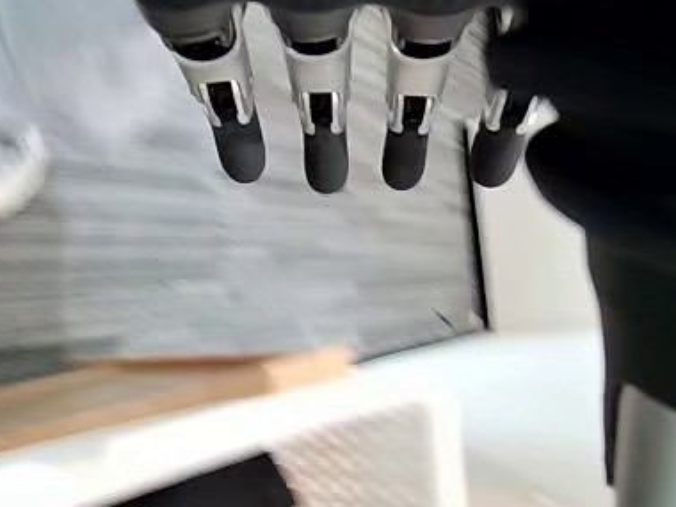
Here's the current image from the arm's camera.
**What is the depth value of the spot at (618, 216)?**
That's 2.5in.

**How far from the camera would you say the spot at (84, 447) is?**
7.8in.

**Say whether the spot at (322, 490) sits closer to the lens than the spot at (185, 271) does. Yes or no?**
Yes.

